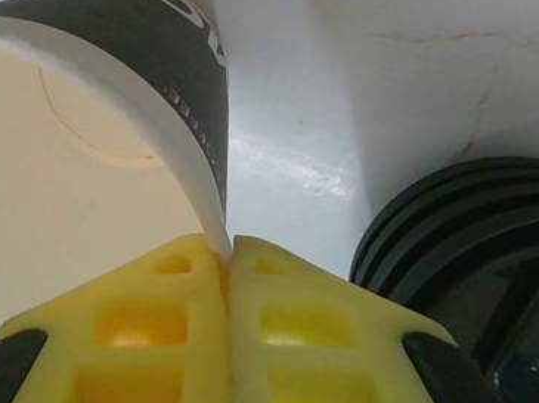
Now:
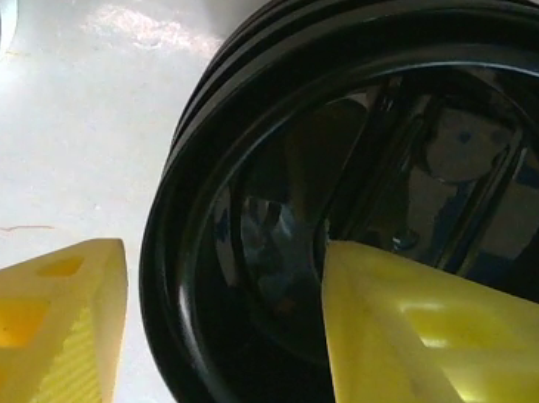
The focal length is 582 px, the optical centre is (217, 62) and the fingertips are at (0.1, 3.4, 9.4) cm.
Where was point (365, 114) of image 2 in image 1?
[512, 272]
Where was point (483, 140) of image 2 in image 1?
out of view
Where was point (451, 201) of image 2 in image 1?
out of view
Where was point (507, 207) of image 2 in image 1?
out of view
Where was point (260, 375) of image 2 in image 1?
out of view
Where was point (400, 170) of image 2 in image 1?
out of view
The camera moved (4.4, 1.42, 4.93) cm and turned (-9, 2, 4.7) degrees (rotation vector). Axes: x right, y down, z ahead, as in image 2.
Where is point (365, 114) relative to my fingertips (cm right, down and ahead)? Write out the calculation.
Same point in image 1: (512, 272)
Lens distortion: small
With the camera's turn undone = (512, 272) rotated by (9, -2, -4.7) degrees = (488, 149)
Shift in x = 488 - 365 = 123 px
Pixels from centre = 488 - 217 = 271 px
Depth = (focal length * move right - pixels from centre * move ahead) / shift = (582 * 4.4 - 271 * 4.93) / 123 = (2560.8 - 1336.03) / 123 = 1224.77 / 123 = 10.0 cm
Right of the camera = (x - centre x) * depth / focal length = (365 - 217) * 10.0 / 582 = 2.5 cm
Down from the camera = (y - centre y) * depth / focal length = (114 - 62) * 10.0 / 582 = 0.9 cm
From the fingertips = (right, down, depth) - fingertips = (2.5, 0.9, 10.0) - (0.1, 3.4, 9.4) = (2.4, -2.5, 0.6) cm
Is that point where the fingertips would close? no
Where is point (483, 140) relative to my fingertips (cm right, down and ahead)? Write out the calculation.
Same point in image 1: out of view, so can't triangulate
Depth by eye ≈ 9.8 cm
Right of the camera = (x - centre x) * depth / focal length = (483 - 217) * 9.8 / 582 = 4.5 cm
Down from the camera = (y - centre y) * depth / focal length = (140 - 62) * 9.8 / 582 = 1.3 cm
From the fingertips = (right, down, depth) - fingertips = (4.5, 1.3, 9.8) - (0.1, 3.4, 9.4) = (4.4, -2.1, 0.4) cm
Is that point where the fingertips would close? maybe
